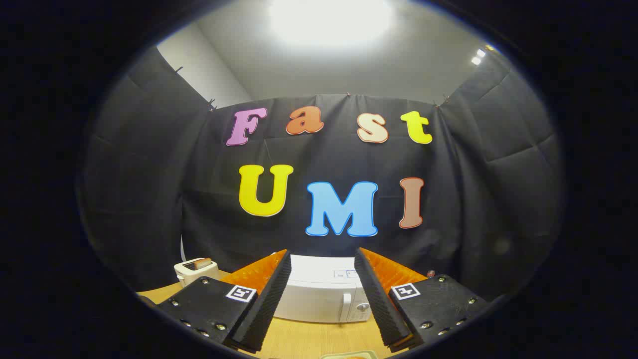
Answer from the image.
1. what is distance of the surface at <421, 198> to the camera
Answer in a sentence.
Relative to the camera, the surface at <421, 198> sits at a depth of 72.2 cm.
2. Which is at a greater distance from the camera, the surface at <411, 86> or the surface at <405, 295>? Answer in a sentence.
Ranking the surface at <411, 86> and the surface at <405, 295> by depth, the farther comes out as the surface at <411, 86>.
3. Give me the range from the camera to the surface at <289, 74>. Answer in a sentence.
Measured from the camera, the surface at <289, 74> is 161.6 cm away.
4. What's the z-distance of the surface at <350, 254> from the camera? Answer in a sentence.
The depth at the surface at <350, 254> is 68.5 cm.
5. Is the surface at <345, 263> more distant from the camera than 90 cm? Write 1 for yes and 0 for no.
0
